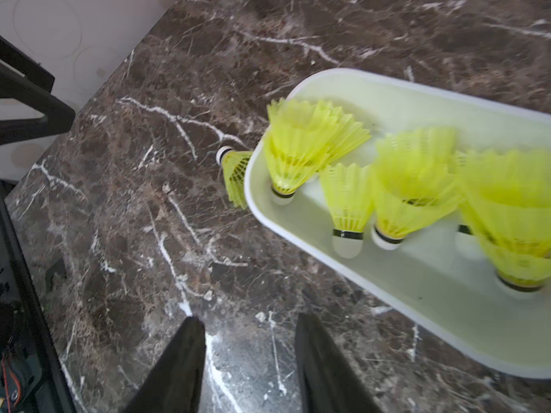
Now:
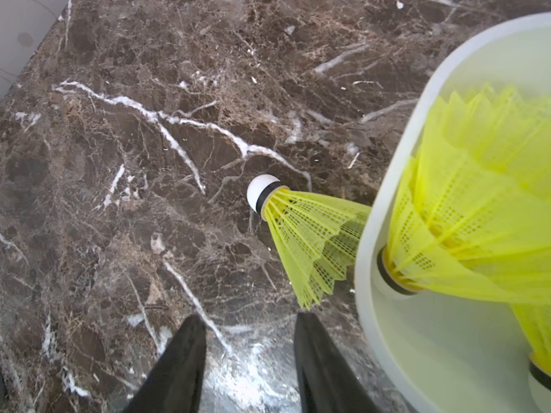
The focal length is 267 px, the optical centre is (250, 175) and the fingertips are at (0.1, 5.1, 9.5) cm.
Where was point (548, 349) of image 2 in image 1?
[338, 217]
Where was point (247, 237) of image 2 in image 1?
[216, 182]
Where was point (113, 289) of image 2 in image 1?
[137, 213]
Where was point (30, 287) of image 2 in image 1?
[87, 214]
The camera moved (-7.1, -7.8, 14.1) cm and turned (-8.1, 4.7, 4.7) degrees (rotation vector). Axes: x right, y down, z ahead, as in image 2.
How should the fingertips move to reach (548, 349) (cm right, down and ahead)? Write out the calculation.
Match in image 1: (338, 217)
Lens distortion: small
With the camera's turn undone = (338, 217) rotated by (8.1, -4.7, -4.7) degrees = (315, 172)
Parallax in x = 315 - 548 = -233 px
Pixels from centre = 315 - 250 = 65 px
Depth = (focal length * move right - pixels from centre * move ahead) / parallax = (267 * (-7.1) - 65 * 14.1) / (-233) = (-1895.7 - 916.5) / (-233) = -2812.2 / (-233) = 12.1 cm
Right of the camera ~ 13.6 cm
Down from the camera ~ 7.4 cm
Offset = (right, down, depth) - fingertips = (13.6, 7.4, 12.1) - (0.1, 5.1, 9.5) = (13.5, 2.3, 2.6) cm
Would the fingertips close on that exact spot? no
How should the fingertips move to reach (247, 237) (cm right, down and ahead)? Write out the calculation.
Match in image 1: (216, 182)
Lens distortion: small
With the camera's turn undone = (216, 182) rotated by (8.1, -4.7, -4.7) degrees = (192, 148)
Parallax in y = 148 - 237 = -89 px
Pixels from centre = 148 - 175 = -27 px
Depth = (focal length * move down - pixels from centre * move ahead) / parallax = (267 * (-7.8) - (-27) * 14.1) / (-89) = (-2082.6 - (-380.7)) / (-89) = -1701.9 / (-89) = 19.1 cm
Right of the camera ~ -0.2 cm
Down from the camera ~ 4.1 cm
Offset = (right, down, depth) - fingertips = (-0.2, 4.1, 19.1) - (0.1, 5.1, 9.5) = (-0.3, -1.0, 9.6) cm
Would the fingertips close on that exact spot? no
